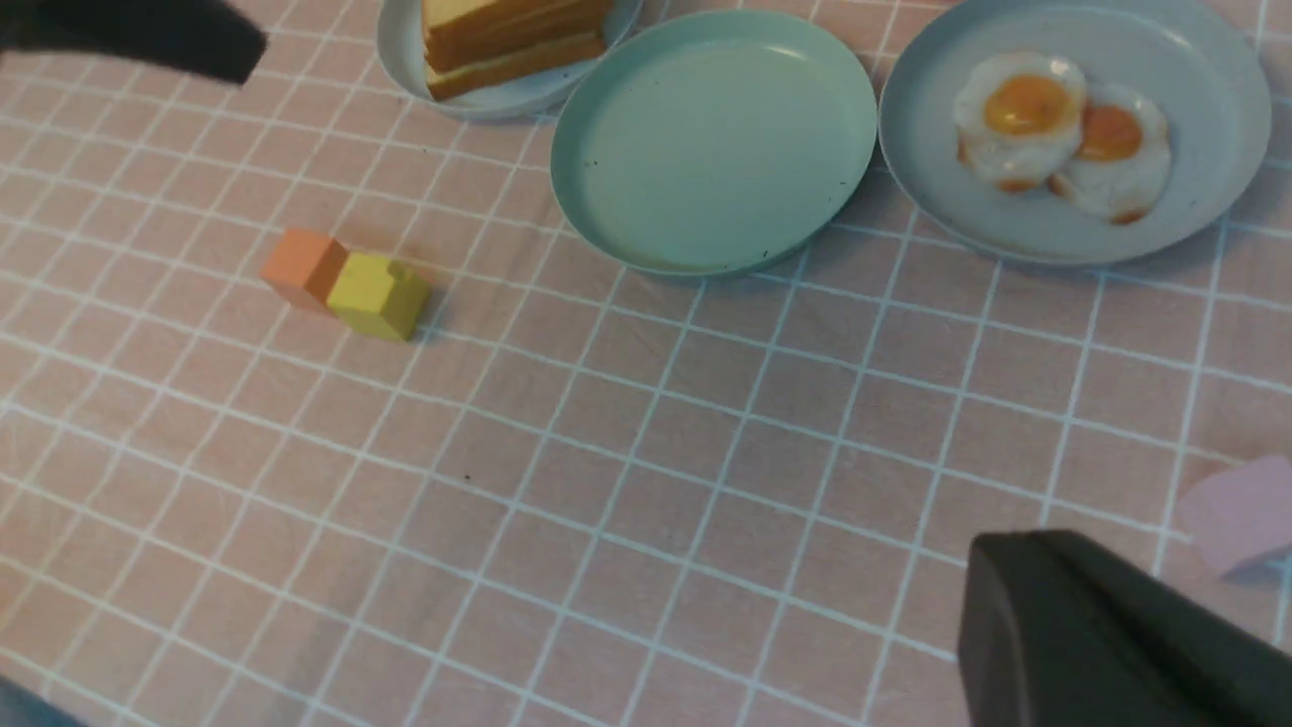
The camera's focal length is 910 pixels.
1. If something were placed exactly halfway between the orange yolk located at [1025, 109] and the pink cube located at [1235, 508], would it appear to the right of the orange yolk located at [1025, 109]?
Yes
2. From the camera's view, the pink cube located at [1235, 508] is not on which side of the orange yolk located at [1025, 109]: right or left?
Left
